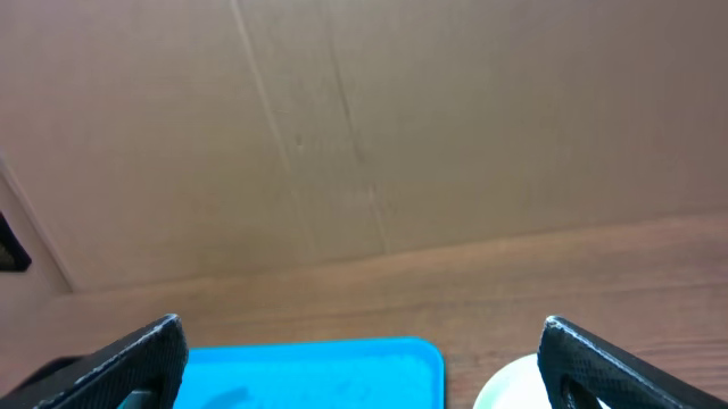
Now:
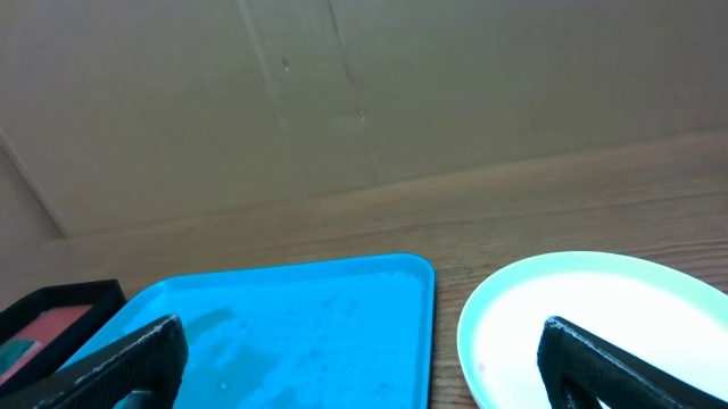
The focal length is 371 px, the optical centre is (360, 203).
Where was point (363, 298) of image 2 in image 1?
[376, 384]
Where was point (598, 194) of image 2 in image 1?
[594, 279]
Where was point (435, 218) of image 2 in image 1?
[440, 296]
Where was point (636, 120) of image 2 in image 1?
[625, 203]
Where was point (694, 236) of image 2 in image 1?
[684, 333]
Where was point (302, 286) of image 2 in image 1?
[315, 367]
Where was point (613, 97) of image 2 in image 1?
[603, 181]
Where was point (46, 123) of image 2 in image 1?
[65, 185]
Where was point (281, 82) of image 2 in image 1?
[294, 157]
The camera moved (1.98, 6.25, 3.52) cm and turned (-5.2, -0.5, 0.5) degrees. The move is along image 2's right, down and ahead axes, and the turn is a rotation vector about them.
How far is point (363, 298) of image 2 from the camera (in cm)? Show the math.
In image 1: (376, 384)
Lens distortion: small
Corrected for the turn = (376, 384) rotated by (5.2, 0.5, -0.5) degrees = (380, 344)
Parallax in y = 344 - 298 = 46 px
Pixels from centre = 344 - 203 = 141 px
Depth = (focal length * move down - pixels from centre * move ahead) / parallax = (371 * 6.25 - 141 * 3.52) / 46 = (2318.75 - 496.32) / 46 = 1822.43 / 46 = 39.6 cm
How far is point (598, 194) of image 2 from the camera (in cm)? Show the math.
In image 1: (594, 279)
Lens distortion: small
Corrected for the turn = (594, 279) rotated by (5.2, 0.5, -0.5) degrees = (596, 243)
Parallax in y = 243 - 194 = 49 px
Pixels from centre = 243 - 203 = 40 px
Depth = (focal length * move down - pixels from centre * move ahead) / parallax = (371 * 6.25 - 40 * 3.52) / 49 = (2318.75 - 140.8) / 49 = 2177.95 / 49 = 44.4 cm
